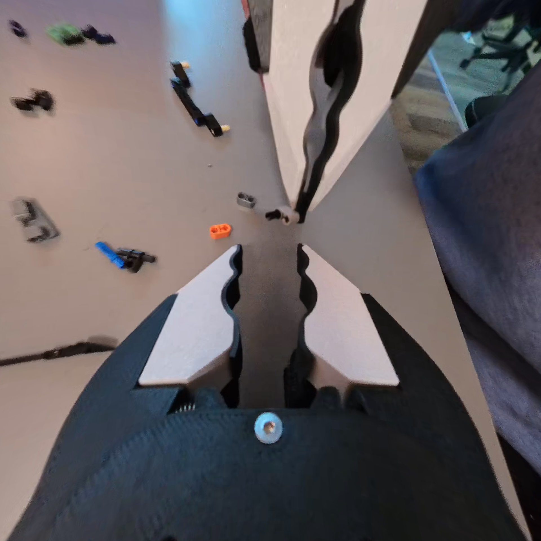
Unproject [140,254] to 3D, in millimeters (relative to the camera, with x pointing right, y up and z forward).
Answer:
(-87, 11, 153)

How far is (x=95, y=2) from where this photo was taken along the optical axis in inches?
9.20

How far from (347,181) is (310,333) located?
0.634 feet

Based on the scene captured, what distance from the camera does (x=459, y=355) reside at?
0.183 meters

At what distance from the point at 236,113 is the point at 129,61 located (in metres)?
0.112

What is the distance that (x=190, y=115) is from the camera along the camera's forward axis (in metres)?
0.211

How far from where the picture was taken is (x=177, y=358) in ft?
0.222

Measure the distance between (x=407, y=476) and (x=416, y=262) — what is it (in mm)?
202

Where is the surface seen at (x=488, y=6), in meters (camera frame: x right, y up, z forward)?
(0.191, 0.231, 0.199)

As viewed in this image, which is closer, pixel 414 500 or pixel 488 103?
pixel 414 500

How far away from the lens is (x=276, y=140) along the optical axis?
117 mm

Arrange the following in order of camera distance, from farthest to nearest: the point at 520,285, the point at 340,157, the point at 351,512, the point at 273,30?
the point at 520,285 → the point at 340,157 → the point at 273,30 → the point at 351,512

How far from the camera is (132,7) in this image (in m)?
0.243

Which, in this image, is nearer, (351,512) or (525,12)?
(351,512)

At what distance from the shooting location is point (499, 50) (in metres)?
2.040

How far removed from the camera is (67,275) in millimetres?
146

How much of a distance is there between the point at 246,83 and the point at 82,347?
0.278 m
